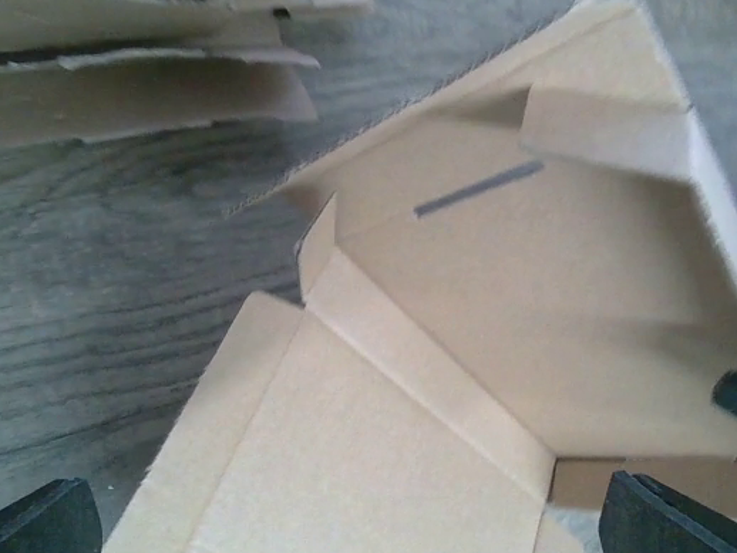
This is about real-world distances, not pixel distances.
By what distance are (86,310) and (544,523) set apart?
263mm

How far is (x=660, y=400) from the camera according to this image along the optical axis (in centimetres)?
23.5

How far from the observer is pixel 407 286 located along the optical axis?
0.235 meters

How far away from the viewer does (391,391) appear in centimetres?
23.9

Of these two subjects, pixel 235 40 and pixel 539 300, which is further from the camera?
pixel 235 40

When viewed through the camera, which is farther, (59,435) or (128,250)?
(128,250)

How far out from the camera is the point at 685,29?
1.588ft

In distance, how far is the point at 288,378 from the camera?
0.204 m

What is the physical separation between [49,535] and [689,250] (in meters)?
0.181

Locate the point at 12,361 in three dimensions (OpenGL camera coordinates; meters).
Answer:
(-0.165, -0.039, -0.247)

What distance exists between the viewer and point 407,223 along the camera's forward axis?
0.206 metres

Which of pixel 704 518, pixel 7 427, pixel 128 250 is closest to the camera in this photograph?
pixel 704 518

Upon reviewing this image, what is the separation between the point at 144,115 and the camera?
26.0 cm

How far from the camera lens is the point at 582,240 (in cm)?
18.6

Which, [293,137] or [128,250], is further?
[293,137]

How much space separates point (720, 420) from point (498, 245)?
0.127 m

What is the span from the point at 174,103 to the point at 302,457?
0.177 m

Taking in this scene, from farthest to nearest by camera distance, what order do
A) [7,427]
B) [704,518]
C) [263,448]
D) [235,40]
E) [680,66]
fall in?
[680,66] → [235,40] → [7,427] → [263,448] → [704,518]

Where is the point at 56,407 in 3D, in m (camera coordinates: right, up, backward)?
(-0.146, -0.061, -0.251)

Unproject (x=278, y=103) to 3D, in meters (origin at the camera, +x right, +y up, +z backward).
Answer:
(-0.047, 0.090, -0.293)

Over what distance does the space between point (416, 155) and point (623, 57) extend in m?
0.065

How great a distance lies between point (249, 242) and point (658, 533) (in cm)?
25.5

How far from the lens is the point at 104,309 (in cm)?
26.7
